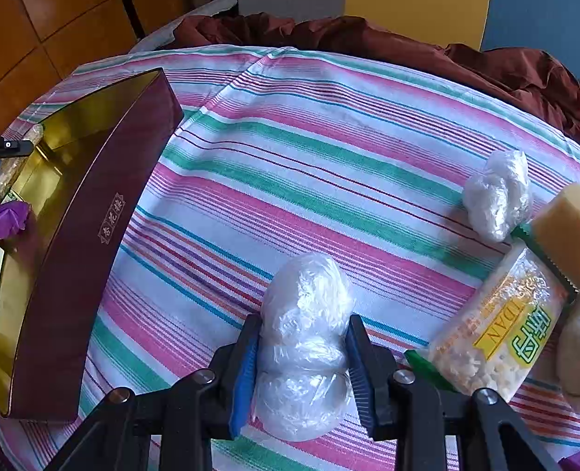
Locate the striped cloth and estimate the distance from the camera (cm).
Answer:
(309,164), 18.7 cm

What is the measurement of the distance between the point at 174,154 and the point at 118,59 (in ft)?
1.598

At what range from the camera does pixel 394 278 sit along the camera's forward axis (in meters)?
0.141

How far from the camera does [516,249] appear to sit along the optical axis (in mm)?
126

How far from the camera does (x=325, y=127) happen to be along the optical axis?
0.206 m

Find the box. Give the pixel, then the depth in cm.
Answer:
(91, 238), 14.0 cm

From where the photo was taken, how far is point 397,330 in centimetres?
12.7

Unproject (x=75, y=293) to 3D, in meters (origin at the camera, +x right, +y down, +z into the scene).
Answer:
(-0.123, 0.032, 0.127)

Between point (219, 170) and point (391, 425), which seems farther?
point (219, 170)

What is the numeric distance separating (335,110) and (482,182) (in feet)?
0.424

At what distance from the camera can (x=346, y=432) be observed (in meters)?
0.105

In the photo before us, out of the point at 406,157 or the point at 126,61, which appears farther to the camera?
the point at 126,61

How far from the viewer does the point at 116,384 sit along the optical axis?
122mm

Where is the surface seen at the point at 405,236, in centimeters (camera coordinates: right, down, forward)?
(6.6, 0.0, 15.3)

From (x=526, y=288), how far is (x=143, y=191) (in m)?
0.256

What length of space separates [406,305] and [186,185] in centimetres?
16.3

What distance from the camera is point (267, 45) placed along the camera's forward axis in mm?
352

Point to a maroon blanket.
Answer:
[518, 67]

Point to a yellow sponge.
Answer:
(576,234)

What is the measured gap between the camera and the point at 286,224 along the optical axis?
16.5cm

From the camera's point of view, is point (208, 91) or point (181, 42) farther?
point (181, 42)
